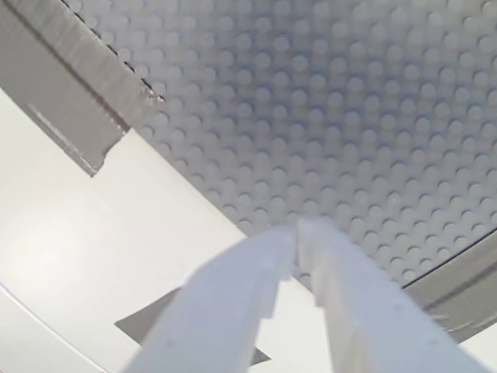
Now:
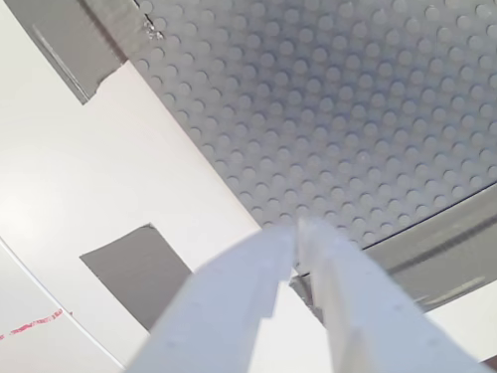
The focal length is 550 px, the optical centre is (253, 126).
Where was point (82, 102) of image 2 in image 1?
[91, 175]
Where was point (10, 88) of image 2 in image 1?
[15, 166]
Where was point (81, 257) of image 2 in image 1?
[115, 323]
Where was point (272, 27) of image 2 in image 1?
[280, 77]
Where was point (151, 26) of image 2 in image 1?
[150, 90]
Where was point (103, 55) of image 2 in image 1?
[105, 125]
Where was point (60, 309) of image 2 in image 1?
out of view
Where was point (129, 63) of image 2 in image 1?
[133, 131]
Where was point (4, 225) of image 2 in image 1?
[33, 299]
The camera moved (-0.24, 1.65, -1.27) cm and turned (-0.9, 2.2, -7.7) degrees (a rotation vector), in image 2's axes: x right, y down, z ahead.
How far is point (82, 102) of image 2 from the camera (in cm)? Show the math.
Same point in image 1: (91, 175)
Lens distortion: too large to triangulate
Depth by eye ≈ 21.1 cm
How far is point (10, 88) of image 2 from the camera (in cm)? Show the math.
Same point in image 1: (15, 166)
Lens distortion: too large to triangulate
Depth by eye ≈ 21.6 cm
